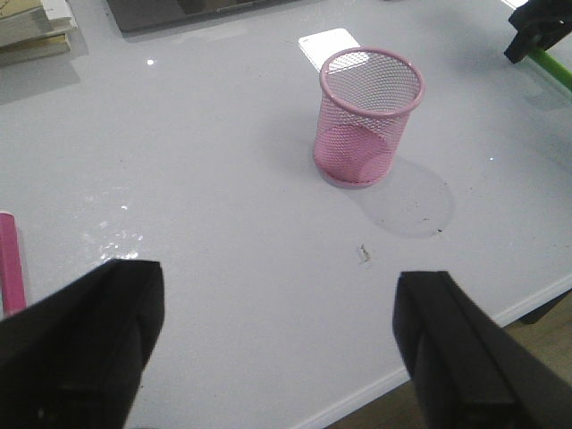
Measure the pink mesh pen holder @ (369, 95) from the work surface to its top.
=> It's 10.1 centimetres tall.
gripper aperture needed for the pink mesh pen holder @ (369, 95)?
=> Maybe 7.6 centimetres.
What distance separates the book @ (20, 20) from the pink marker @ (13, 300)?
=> ~30.4 centimetres
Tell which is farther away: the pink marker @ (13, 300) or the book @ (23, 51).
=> The farther one is the book.
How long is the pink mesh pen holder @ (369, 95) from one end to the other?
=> It's about 12.8 centimetres long.
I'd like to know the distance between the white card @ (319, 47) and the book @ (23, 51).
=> 35.1 centimetres or so.
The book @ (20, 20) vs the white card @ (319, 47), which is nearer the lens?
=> It's the book.
